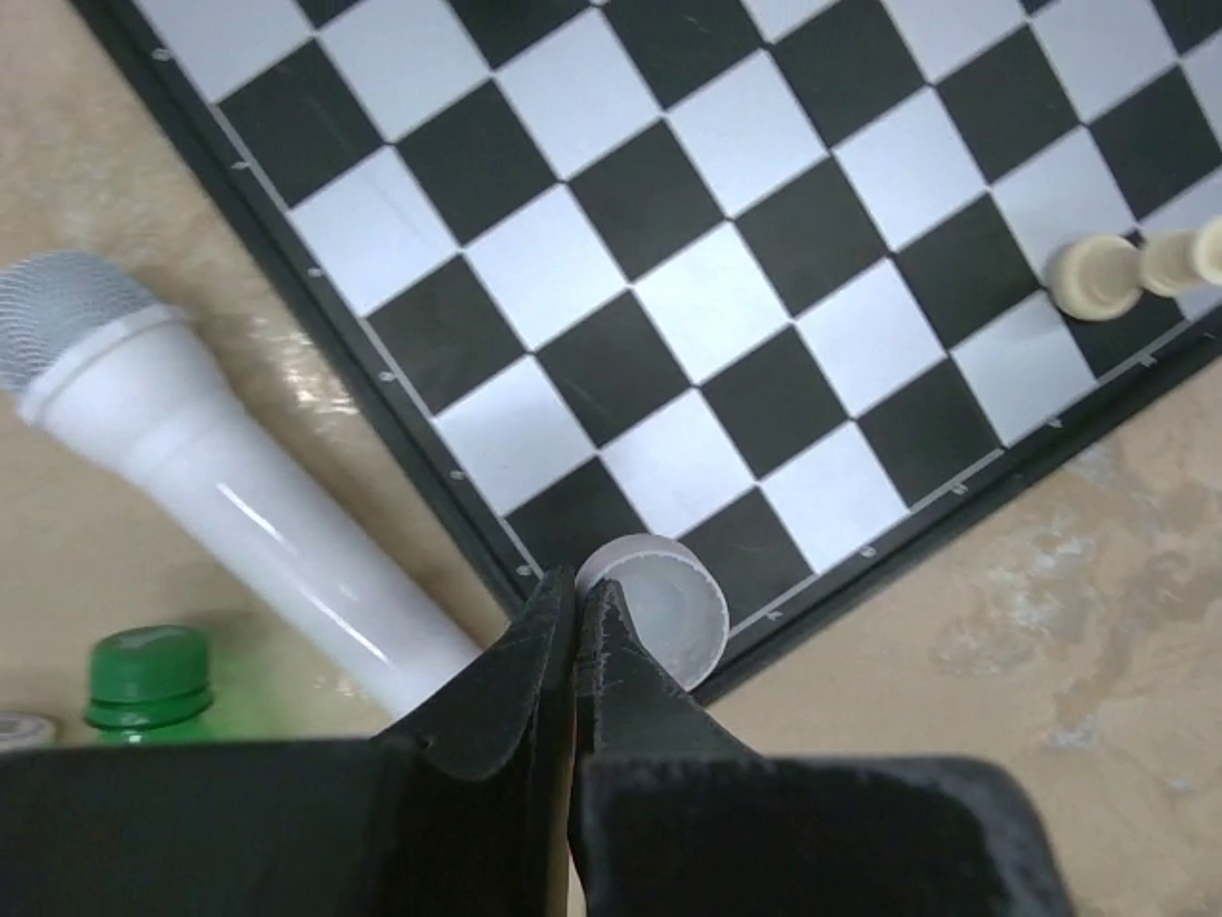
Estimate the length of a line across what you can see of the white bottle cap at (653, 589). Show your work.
Physical size ≈ 3.1 cm
Edge pixels: (605, 547), (723, 651)
Size in pixels = sqrt((723 - 605)^2 + (651 - 547)^2) = 157 px
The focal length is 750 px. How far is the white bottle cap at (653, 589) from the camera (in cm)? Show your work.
Distance from the camera = focal length * physical size / size in pixels = 750 * 3.1 / 157 = 14.8 cm
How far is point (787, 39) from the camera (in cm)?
21.5
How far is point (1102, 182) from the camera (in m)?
0.23
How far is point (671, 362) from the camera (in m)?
0.22
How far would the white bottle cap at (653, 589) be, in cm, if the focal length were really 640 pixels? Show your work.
Distance from the camera = focal length * physical size / size in pixels = 640 * 3.1 / 157 = 12.6 cm
